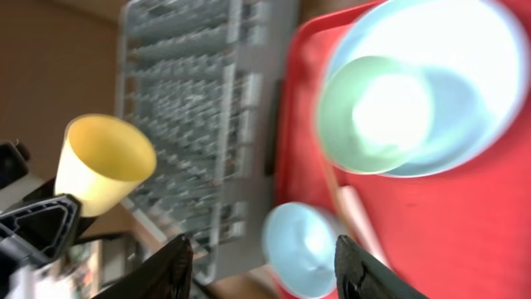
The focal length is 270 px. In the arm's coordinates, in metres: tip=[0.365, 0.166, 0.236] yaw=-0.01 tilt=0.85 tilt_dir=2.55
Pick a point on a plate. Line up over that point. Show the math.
Plate: pixel (467, 50)
Where the gripper would land: (431, 182)
Gap right in the picture ≈ 0.031 m
Gap up in the picture ≈ 0.124 m
Picture right, in the arm's axes = (cos(yaw), sin(yaw)) = (cos(-0.01), sin(-0.01)) = (1.000, -0.010)
Picture up, in the arm's axes = (-sin(yaw), cos(yaw)) = (0.010, 1.000)
Move = gap right * picture right + gap up * picture up = 0.031 * (1.000, -0.010) + 0.124 * (0.010, 1.000) = (0.032, 0.124) m
New position = tip + move = (0.365, 0.166) + (0.032, 0.124) = (0.397, 0.290) m
Length of the move = sqrt(0.032^2 + 0.124^2) = 0.128 m
Lined up before moving (within 0.02 m)? 0.128 >= 0.02, so no
